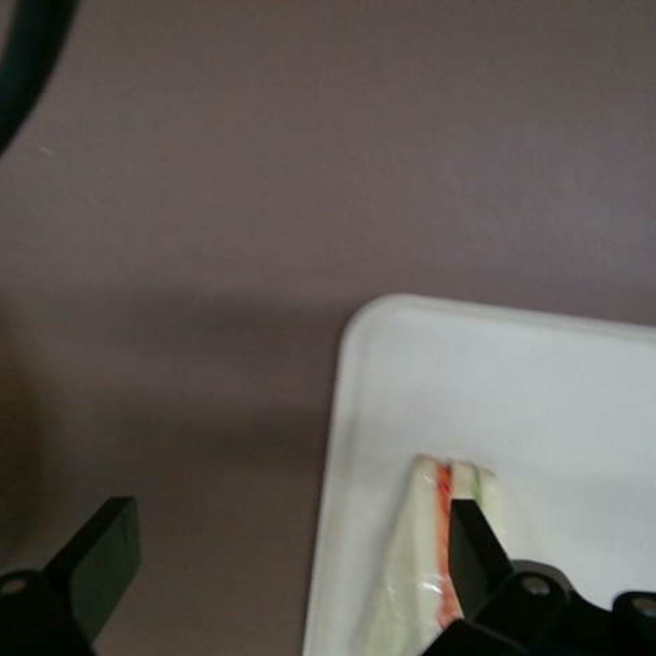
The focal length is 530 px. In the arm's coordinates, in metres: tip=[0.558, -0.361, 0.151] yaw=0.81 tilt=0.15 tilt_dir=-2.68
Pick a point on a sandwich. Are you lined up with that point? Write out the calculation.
Sandwich: pixel (422, 573)
Spot straight below the gripper: (351, 397)
Gap right in the picture ≈ 0.042 m
Gap up in the picture ≈ -0.104 m
Picture right, in the arm's axes = (cos(yaw), sin(yaw)) = (cos(0.81), sin(0.81)) = (0.689, 0.724)
Picture up, in the arm's axes = (-sin(yaw), cos(yaw)) = (-0.724, 0.689)
Move = gap right × picture right + gap up × picture up = 0.042 × (0.689, 0.724) + (-0.104) × (-0.724, 0.689) = (0.104, -0.041) m
Goal = tip + move = (0.558, -0.361) + (0.104, -0.041) = (0.662, -0.402) m
Length of the move = √(0.104² + (-0.041)²) = 0.112 m
Lined up (within 0.02 m)? 0.112 ≥ 0.02, so no
